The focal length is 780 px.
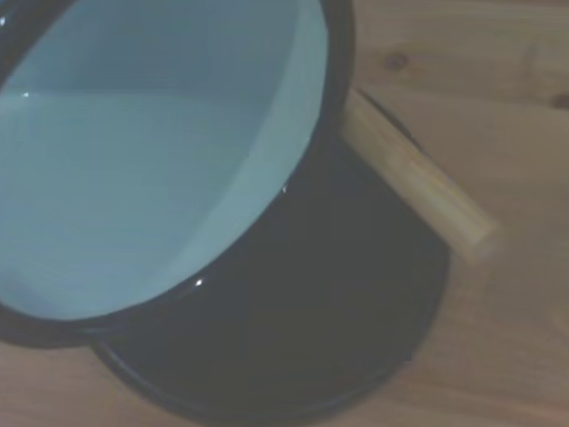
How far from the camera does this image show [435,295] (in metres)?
0.313

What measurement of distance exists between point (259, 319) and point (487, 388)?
8.8 centimetres

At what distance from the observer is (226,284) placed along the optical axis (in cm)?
31.4

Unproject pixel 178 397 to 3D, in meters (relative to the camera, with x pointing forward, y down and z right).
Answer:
(0.294, 0.069, -0.040)

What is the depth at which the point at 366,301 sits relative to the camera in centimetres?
31.1

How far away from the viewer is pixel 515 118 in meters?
0.353

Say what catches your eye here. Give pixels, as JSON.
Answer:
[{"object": "mug", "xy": [141, 115]}]

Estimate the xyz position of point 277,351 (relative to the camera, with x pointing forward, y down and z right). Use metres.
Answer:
(0.303, 0.053, -0.003)

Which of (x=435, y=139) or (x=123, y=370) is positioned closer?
(x=123, y=370)

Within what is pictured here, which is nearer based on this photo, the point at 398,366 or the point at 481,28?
the point at 398,366

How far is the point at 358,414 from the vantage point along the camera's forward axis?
29.6 centimetres

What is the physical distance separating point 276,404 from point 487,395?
78 millimetres

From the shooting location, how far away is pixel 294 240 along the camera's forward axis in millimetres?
323

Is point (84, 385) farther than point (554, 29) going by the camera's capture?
No

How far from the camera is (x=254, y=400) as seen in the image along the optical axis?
29.5cm

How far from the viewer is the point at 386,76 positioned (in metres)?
0.364

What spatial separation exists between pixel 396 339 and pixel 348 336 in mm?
18

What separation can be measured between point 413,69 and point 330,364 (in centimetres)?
14.7
